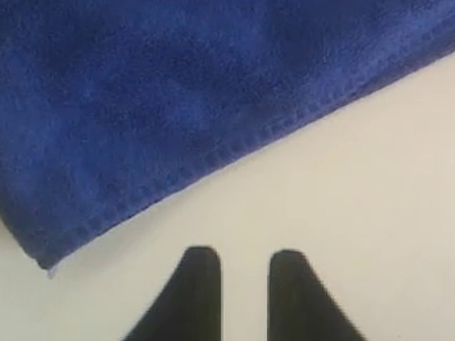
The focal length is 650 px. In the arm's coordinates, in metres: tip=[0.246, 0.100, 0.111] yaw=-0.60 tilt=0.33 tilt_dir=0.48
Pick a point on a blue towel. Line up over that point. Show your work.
Blue towel: pixel (112, 15)
Going straight down, the gripper lands at: (188, 202)
Offset right in the image ≈ -0.025 m
Offset up in the image ≈ 0.062 m
Image right, in the arm's axes = (cos(yaw), sin(yaw)) = (cos(-0.60), sin(-0.60)) = (0.825, -0.565)
Image up, in the arm's axes = (-sin(yaw), cos(yaw)) = (0.565, 0.825)
Move = offset right * image right + offset up * image up = -0.025 * (0.825, -0.565) + 0.062 * (0.565, 0.825) = (0.014, 0.065) m
Goal = tip + move = (0.246, 0.100) + (0.014, 0.065) = (0.260, 0.165) m
Distance to move = sqrt(0.014^2 + 0.065^2) = 0.066 m
Lined up before the move (within 0.02 m)? 0.066 >= 0.02, so no
